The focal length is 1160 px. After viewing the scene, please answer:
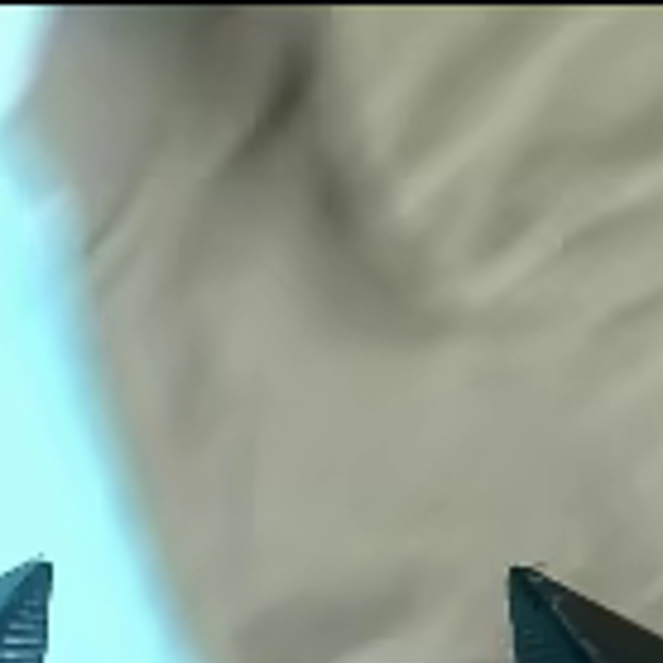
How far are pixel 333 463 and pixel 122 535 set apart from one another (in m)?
0.05

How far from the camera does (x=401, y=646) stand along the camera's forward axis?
0.31 metres

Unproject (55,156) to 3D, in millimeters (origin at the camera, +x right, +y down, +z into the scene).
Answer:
(-49, -31, 208)

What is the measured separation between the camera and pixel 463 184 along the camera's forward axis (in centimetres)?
23.8

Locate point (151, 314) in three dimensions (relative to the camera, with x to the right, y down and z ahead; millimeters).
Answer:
(-36, -3, 231)

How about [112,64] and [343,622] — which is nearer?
[112,64]

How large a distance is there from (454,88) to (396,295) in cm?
4.5

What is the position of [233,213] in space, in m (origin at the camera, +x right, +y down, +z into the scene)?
(-0.019, -0.023, 0.225)

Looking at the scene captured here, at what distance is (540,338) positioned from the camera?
0.27 metres

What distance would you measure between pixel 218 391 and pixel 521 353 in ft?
0.23

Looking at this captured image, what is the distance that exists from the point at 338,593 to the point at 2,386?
107 mm

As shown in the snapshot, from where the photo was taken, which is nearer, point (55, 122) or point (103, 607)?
point (55, 122)

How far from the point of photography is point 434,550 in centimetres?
29.2

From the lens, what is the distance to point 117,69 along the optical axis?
0.20 m

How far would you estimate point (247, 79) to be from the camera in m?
0.21

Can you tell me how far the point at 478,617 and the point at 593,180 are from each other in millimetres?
127

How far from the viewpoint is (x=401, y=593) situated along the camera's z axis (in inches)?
11.69

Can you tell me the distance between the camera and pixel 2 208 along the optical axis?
0.21m

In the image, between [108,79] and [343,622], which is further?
[343,622]

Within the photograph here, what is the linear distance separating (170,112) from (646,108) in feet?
0.32

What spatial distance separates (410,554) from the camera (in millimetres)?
290
